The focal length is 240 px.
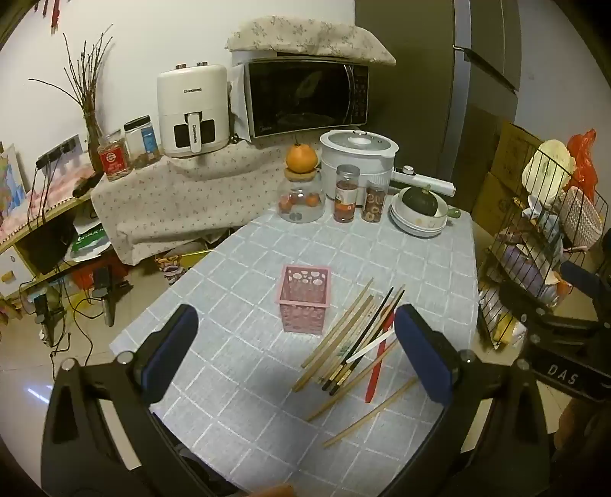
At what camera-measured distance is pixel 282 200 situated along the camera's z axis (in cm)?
61.7

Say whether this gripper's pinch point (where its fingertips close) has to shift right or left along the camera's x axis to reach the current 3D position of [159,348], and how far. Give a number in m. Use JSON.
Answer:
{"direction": "left", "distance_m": 0.052}

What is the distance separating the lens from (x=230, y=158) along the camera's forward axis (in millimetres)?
703

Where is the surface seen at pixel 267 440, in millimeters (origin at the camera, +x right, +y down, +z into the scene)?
(-40, 287, 245)

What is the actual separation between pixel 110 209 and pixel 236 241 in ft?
1.52

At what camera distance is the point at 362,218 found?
25.08 inches

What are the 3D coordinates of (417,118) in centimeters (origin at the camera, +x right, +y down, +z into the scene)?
(48.4, -48.4, 74.5)

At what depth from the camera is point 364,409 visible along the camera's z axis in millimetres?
277

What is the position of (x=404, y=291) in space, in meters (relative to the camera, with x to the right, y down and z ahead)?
(0.228, 0.104, 0.443)

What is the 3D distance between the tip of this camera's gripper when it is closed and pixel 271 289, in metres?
0.34

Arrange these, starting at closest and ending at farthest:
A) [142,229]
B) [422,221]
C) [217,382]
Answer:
[217,382] → [422,221] → [142,229]

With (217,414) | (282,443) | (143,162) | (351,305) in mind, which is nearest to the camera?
(282,443)

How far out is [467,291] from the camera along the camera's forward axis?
0.42 metres

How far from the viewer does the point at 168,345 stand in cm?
7.8

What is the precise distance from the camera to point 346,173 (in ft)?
1.76

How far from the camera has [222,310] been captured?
1.385 feet

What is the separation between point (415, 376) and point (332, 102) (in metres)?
0.79

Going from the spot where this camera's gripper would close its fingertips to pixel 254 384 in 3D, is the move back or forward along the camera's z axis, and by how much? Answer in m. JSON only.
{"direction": "forward", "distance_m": 0.186}

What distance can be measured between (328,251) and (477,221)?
1.07 meters

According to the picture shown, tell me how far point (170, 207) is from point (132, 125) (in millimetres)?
307

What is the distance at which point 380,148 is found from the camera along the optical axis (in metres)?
0.59

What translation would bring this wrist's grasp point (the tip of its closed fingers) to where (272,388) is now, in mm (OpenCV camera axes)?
(-35, 194, 182)

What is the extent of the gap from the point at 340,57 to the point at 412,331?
2.686 ft

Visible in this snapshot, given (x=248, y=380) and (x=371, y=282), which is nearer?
(x=248, y=380)

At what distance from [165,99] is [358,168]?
1.963 feet

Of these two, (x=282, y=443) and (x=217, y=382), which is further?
(x=217, y=382)

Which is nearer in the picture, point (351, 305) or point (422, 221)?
point (351, 305)
